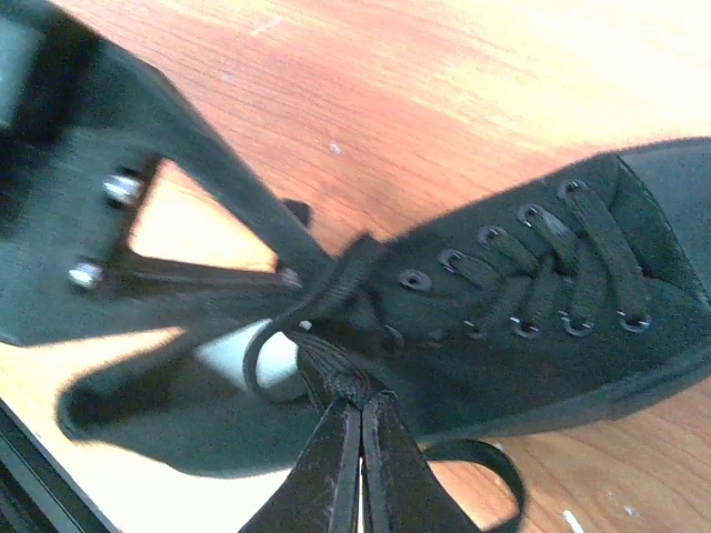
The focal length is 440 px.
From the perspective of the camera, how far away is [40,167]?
80mm

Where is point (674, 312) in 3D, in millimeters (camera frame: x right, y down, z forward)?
(97, 14, 131)

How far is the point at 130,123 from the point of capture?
0.08 m

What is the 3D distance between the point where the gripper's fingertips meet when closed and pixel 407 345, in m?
0.04

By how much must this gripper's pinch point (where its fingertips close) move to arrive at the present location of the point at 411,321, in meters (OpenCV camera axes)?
(0.016, -0.016, 0.041)

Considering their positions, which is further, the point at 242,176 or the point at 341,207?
the point at 341,207

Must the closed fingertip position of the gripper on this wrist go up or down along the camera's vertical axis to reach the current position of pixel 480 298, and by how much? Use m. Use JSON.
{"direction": "up", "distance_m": 0.023}

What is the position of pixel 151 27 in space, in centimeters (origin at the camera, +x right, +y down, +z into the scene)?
(-13.7, -15.9, 28.8)

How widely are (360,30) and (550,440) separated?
230 millimetres

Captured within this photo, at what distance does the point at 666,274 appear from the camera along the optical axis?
135 mm

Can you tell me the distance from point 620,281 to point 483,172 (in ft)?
0.29

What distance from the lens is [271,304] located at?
11.8 centimetres

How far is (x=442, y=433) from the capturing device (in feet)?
0.45

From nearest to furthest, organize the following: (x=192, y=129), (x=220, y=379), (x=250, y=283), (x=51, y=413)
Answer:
1. (x=192, y=129)
2. (x=250, y=283)
3. (x=220, y=379)
4. (x=51, y=413)

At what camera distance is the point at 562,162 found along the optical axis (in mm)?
198

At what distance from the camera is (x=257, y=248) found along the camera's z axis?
219mm

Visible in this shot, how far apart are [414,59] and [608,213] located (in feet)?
0.46

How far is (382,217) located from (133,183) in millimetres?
133

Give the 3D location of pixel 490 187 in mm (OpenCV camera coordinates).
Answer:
(62, -37, 202)

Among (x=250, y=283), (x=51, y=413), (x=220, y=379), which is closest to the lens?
(x=250, y=283)

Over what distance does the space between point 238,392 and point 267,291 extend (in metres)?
0.04

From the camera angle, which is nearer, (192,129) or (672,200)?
(192,129)

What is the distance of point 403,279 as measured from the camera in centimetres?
14.3

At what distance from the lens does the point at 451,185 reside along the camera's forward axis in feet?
0.68

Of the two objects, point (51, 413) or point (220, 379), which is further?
point (51, 413)

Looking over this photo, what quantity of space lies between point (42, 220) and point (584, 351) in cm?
14.5

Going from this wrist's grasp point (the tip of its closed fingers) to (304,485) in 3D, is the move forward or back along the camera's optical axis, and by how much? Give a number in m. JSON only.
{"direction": "back", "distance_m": 0.038}
